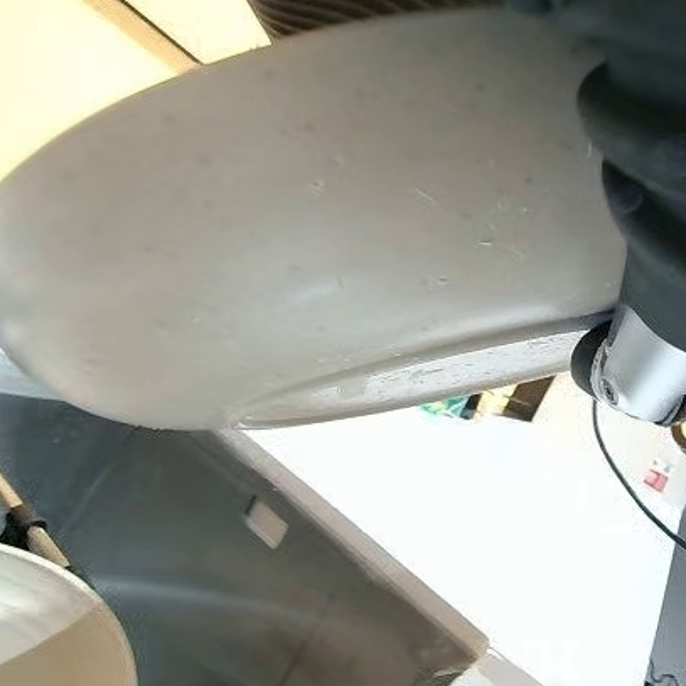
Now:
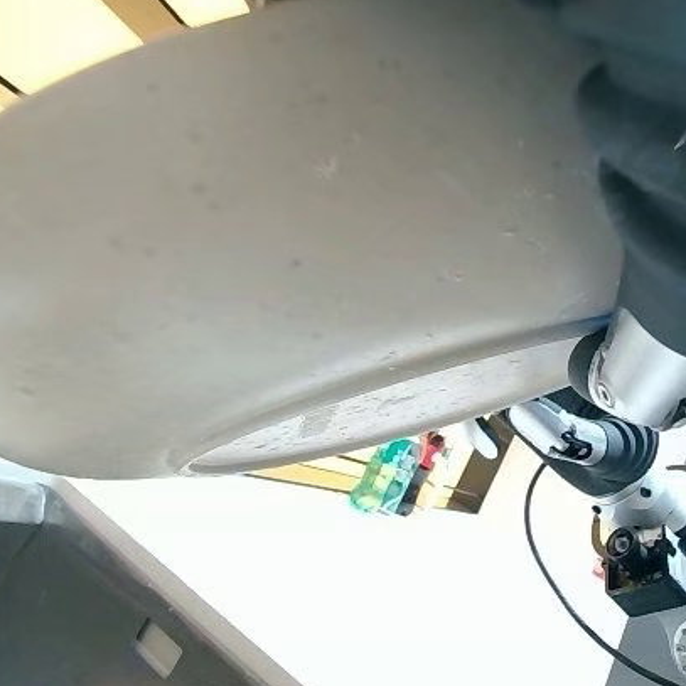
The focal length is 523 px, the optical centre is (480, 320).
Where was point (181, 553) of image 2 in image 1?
[278, 441]
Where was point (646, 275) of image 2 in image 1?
on the gripper
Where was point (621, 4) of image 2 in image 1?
on the gripper
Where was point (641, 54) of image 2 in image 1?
on the gripper
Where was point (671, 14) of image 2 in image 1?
on the gripper
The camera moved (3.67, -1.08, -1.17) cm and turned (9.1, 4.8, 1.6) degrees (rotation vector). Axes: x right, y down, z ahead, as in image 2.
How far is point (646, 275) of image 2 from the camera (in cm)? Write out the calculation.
Same point in image 1: it moves with the camera, so can't triangulate
Depth by eye: about 8.7 cm
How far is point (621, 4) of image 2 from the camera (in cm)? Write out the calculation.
Same point in image 1: it moves with the camera, so can't triangulate
Depth by eye: about 4.1 cm
